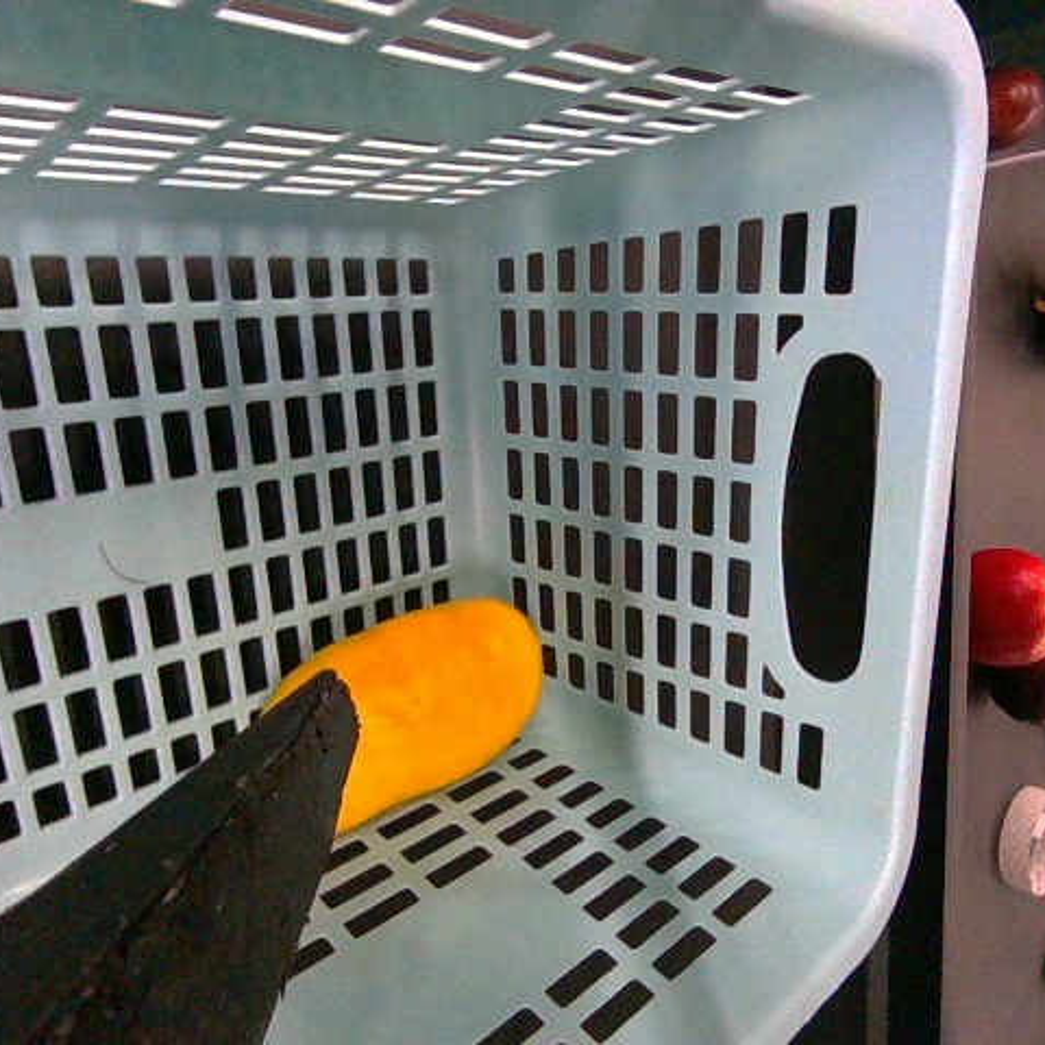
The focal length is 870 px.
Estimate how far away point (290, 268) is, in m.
0.310
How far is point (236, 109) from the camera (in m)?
0.194
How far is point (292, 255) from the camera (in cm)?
30.9
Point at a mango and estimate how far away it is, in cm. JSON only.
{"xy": [419, 697], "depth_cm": 32.7}
